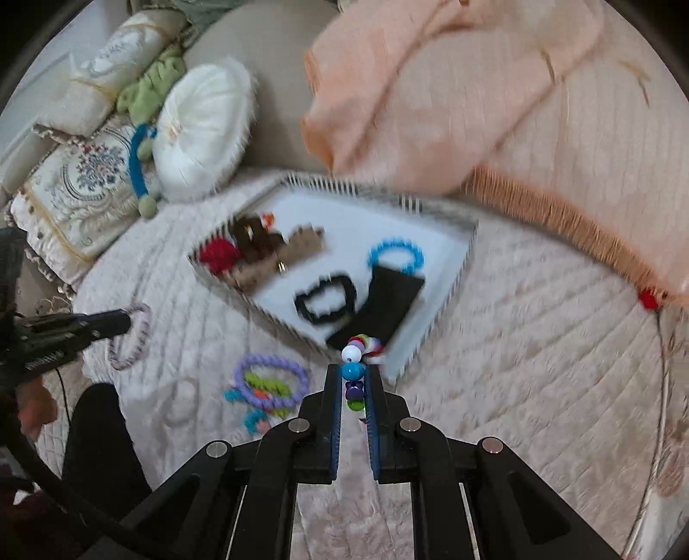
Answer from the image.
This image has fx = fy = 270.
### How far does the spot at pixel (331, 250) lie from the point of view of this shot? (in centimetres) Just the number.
33.6

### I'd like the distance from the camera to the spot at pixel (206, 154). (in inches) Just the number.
17.3

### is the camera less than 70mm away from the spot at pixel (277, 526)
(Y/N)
Y.

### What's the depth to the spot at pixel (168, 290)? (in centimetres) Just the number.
34.6

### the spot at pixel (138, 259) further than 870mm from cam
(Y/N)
N.

